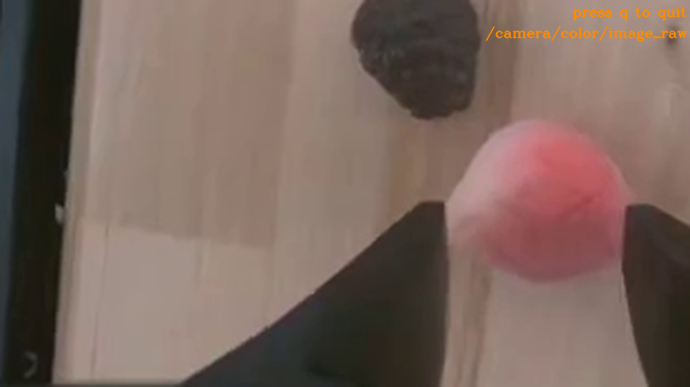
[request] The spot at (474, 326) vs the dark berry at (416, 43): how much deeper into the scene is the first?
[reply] 2.3cm.
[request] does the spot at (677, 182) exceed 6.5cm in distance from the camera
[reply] Yes.
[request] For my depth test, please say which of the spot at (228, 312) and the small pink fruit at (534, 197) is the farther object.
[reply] The spot at (228, 312).
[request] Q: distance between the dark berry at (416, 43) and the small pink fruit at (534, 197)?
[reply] 3.3cm.
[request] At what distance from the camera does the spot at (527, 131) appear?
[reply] 13.5cm.
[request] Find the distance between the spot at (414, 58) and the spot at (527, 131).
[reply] 2.9cm.
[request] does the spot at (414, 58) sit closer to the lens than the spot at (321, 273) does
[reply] Yes.
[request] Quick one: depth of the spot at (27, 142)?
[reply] 16.4cm.
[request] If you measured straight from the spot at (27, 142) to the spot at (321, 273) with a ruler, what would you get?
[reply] 6.8cm.
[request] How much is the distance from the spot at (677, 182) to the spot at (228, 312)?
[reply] 9.6cm.
